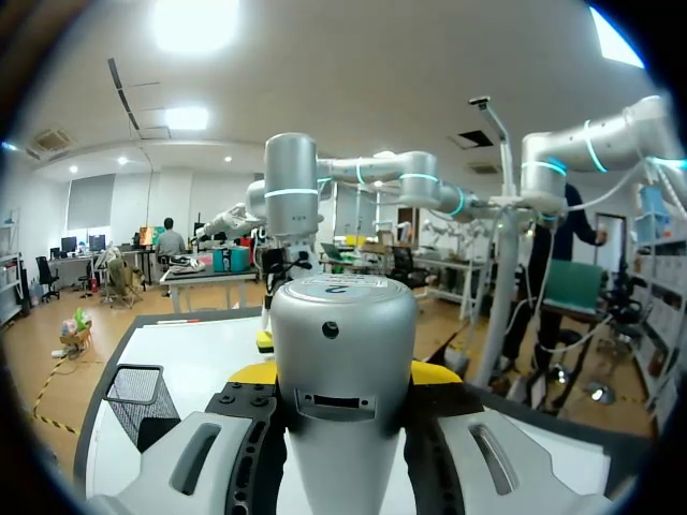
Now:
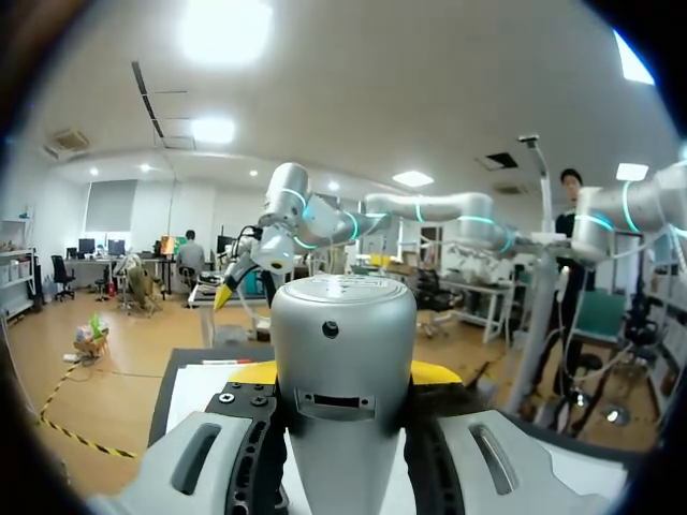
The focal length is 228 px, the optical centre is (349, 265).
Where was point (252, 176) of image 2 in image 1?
[227, 162]
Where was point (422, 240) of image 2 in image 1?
[399, 221]
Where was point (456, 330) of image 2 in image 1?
[432, 308]
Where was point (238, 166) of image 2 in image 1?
[213, 153]
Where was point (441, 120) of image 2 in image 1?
[411, 99]
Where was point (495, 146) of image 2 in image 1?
[467, 124]
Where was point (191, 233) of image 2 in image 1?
[169, 221]
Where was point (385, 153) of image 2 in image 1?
[357, 134]
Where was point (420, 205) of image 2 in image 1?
[360, 166]
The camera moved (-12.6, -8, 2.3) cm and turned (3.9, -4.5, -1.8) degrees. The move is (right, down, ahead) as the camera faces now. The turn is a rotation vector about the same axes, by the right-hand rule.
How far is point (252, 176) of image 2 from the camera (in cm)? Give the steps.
Match in image 1: (227, 162)
Lens distortion: too large to triangulate
Depth ≈ 412.2 cm
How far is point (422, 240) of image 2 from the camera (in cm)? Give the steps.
Match in image 1: (399, 221)
Lens distortion: small
Without the rotation = (399, 221) rotated by (-3.9, 4.5, 1.8) degrees = (419, 238)
Disparity in x = 419 - 422 = -3 px, too small to triangulate
Depth ≈ 563.5 cm
